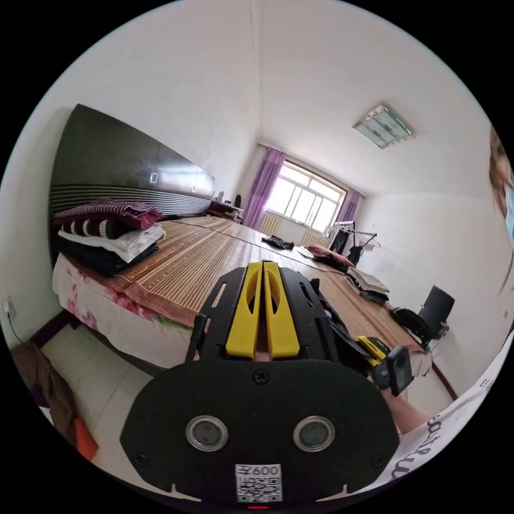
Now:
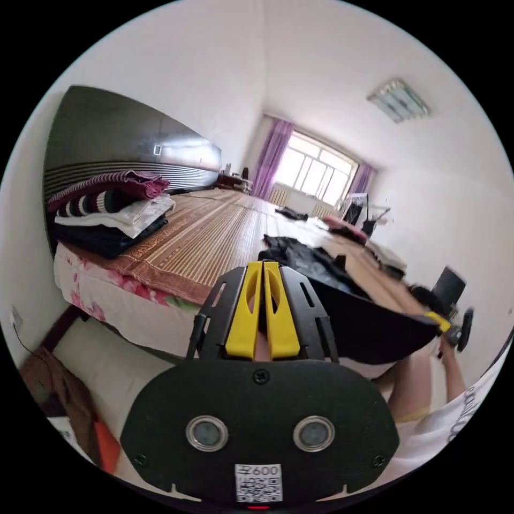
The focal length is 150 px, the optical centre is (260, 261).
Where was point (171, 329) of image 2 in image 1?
[155, 343]
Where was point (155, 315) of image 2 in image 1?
[142, 329]
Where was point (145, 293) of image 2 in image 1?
[135, 309]
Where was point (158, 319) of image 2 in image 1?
[144, 333]
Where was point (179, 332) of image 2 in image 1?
[161, 345]
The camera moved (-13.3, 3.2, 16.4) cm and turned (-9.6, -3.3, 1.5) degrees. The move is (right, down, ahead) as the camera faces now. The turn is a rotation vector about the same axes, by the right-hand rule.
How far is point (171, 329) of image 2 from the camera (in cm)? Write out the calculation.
Same point in image 1: (155, 343)
Lens distortion: too large to triangulate
Depth ≈ 72.0 cm
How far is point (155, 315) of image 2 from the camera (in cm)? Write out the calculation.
Same point in image 1: (142, 329)
Lens distortion: too large to triangulate
Depth ≈ 71.3 cm
